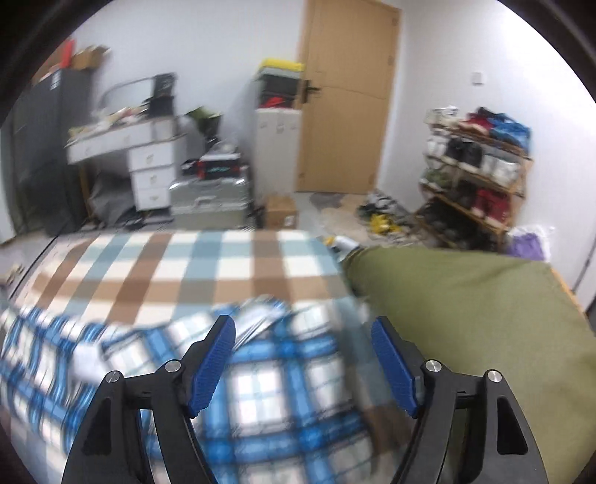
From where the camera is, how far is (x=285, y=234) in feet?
1.671

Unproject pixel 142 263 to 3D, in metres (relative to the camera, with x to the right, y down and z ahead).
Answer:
(-0.314, 0.011, 0.363)

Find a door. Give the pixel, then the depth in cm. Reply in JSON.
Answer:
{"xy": [346, 97], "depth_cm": 158.4}

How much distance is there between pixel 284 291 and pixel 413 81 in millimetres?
2135

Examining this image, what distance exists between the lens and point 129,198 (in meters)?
1.215

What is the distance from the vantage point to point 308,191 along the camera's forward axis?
6.606ft

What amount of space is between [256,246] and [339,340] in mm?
256

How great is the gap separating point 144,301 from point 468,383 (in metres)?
0.391

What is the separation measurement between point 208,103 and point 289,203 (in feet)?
3.350

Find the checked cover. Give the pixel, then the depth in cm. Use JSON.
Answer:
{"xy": [186, 268], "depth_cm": 37.3}

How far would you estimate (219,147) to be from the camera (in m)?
1.331

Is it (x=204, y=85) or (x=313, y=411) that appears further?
(x=204, y=85)

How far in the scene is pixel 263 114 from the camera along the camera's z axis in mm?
1133

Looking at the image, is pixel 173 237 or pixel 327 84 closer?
pixel 173 237

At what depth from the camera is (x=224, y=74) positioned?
1.211 metres

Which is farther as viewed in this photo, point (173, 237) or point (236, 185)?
point (236, 185)

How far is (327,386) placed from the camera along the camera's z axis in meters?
0.231

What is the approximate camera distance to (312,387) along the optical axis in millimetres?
226

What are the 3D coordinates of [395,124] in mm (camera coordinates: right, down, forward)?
(856, -1258, 1789)

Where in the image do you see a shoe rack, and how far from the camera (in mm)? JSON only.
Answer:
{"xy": [477, 175], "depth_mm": 824}
